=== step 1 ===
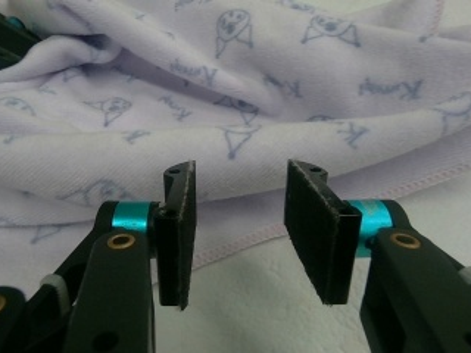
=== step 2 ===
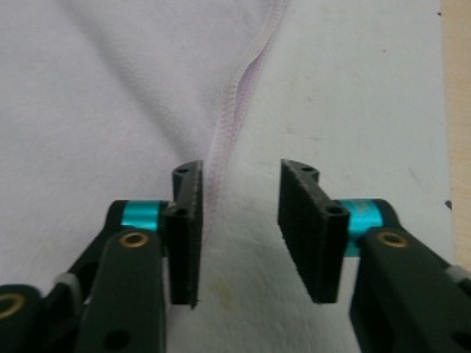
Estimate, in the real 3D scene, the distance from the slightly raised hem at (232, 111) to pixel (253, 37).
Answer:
57 mm
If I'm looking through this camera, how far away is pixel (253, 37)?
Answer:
179 mm
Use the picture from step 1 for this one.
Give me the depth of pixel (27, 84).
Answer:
172 mm
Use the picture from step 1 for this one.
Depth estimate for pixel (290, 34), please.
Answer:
167 mm
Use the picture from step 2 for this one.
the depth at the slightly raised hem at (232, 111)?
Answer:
150 mm
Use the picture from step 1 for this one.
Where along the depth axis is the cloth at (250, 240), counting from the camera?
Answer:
138 mm
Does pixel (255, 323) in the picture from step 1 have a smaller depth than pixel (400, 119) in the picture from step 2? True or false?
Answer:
True
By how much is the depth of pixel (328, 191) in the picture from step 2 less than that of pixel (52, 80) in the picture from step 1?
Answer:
52 mm
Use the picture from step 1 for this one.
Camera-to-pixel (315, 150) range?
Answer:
128 mm
